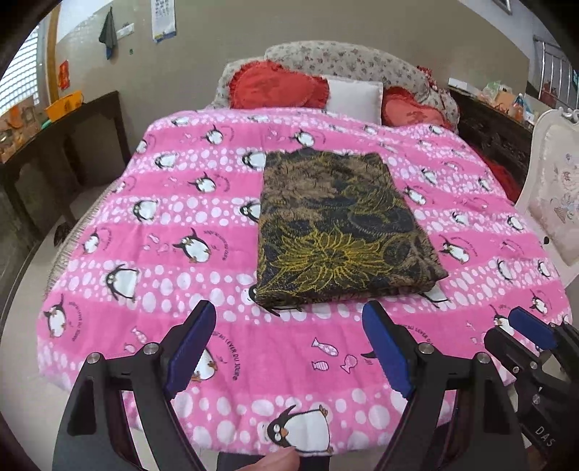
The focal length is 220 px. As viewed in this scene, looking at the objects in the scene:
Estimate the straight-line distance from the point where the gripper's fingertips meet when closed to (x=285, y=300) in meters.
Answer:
0.09

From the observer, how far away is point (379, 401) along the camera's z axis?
13.8 cm

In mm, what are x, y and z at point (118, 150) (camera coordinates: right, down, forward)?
(-1395, -746, 1300)

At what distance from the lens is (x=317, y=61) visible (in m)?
0.80

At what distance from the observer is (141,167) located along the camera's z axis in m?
0.37

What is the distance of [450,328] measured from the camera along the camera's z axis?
0.19m

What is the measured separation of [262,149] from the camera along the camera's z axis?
1.357 ft

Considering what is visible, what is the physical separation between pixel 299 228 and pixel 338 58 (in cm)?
103.5

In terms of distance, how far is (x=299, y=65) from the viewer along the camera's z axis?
31.81 inches

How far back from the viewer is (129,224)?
0.915ft

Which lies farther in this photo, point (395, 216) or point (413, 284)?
point (395, 216)

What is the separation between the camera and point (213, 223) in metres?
0.30

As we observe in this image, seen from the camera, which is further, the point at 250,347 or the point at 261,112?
the point at 261,112

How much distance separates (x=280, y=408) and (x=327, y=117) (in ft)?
2.04

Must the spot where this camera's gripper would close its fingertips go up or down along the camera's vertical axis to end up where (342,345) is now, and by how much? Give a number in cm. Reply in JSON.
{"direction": "down", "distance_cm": 6.1}

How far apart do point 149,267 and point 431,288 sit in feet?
1.12

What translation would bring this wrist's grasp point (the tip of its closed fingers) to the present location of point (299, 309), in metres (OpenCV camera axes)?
(0.009, 0.032, 0.085)

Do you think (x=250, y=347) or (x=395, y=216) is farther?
(x=395, y=216)

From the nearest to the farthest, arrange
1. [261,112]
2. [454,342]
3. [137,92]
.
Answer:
[454,342], [261,112], [137,92]

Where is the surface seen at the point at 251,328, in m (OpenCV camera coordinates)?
(-0.037, 0.082, 0.202)

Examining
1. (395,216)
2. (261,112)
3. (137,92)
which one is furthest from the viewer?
(137,92)

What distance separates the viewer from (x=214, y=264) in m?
0.25

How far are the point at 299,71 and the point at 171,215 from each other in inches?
37.38

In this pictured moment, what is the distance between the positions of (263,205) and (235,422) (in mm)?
243

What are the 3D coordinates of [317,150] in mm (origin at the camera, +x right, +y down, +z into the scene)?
(51, -169, 381)

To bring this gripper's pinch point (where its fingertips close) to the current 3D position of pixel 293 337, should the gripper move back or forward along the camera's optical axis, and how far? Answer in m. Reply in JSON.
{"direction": "forward", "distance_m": 0.066}

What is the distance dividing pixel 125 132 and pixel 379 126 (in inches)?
70.73
